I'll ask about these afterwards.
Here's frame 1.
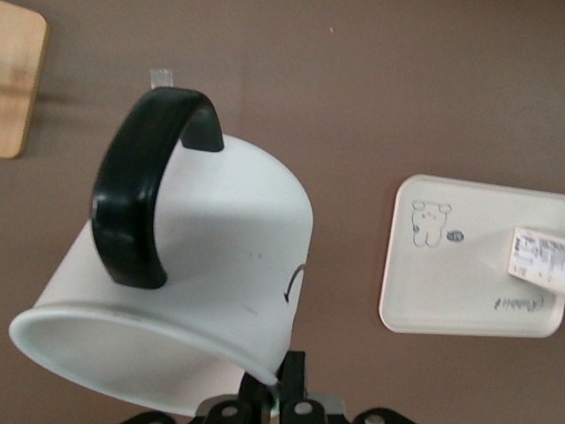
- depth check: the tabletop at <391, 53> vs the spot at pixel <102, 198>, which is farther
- the tabletop at <391, 53>
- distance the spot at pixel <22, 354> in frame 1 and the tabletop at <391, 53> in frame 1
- 585 mm
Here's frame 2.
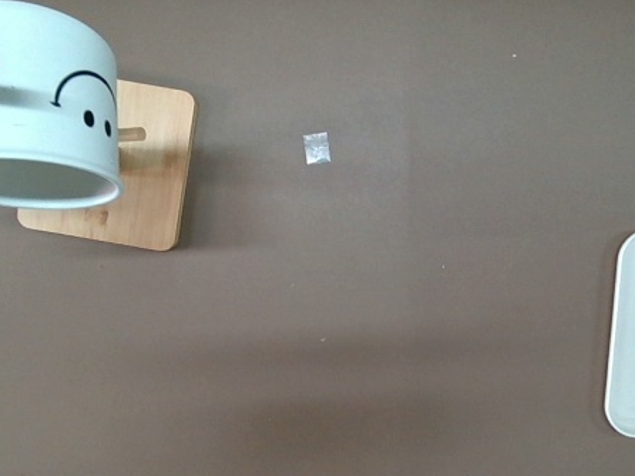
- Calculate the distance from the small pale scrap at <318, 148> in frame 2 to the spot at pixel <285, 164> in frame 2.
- 37 mm
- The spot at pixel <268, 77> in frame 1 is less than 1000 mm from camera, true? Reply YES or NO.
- YES
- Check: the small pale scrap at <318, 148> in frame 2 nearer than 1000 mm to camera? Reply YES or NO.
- YES
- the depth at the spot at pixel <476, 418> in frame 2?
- 562 mm
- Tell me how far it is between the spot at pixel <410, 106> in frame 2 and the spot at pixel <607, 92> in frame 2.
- 199 mm
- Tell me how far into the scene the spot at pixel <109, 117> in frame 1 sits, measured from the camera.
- 505 mm
